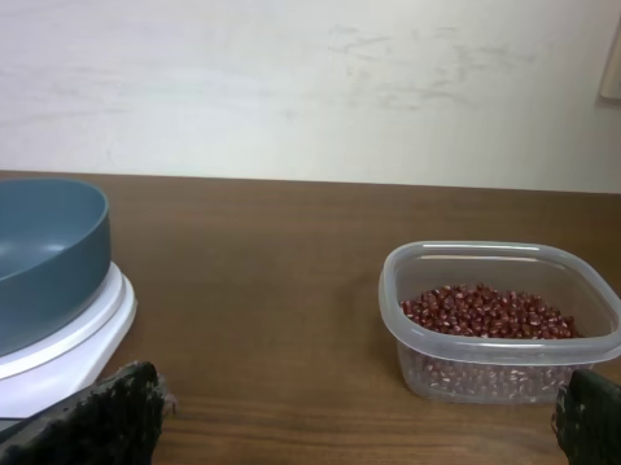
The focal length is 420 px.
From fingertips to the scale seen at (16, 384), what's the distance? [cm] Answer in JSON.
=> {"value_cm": 28.6}
